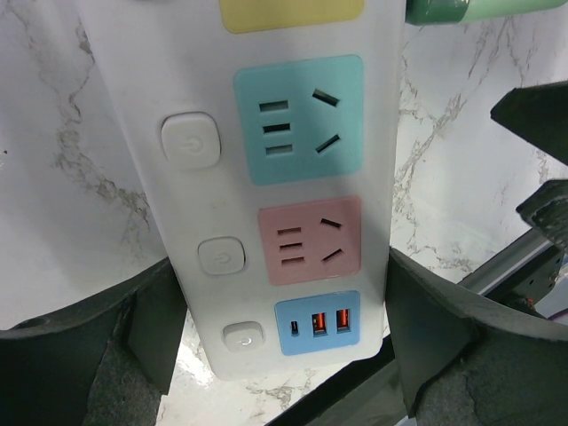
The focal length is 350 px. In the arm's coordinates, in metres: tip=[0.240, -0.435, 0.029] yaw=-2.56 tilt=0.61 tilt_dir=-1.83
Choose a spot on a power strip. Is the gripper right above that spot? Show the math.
Power strip: pixel (257, 106)
Where the gripper would land: (285, 258)
Offset right in the picture ≈ -0.019 m
Offset up in the picture ≈ 0.069 m
Picture right, in the arm's axes = (cos(yaw), sin(yaw)) = (cos(-2.56), sin(-2.56)) = (-0.836, -0.549)
Picture up, in the arm's axes = (-sin(yaw), cos(yaw)) = (0.549, -0.836)
Move = offset right × picture right + offset up × picture up = -0.019 × (-0.836, -0.549) + 0.069 × (0.549, -0.836) = (0.054, -0.047) m
New position = tip + move = (0.240, -0.435) + (0.054, -0.047) = (0.294, -0.482) m
Distance to move = √(0.054² + (-0.047)²) = 0.072 m
Lined up (within 0.02 m)? 0.072 ≥ 0.02, so no
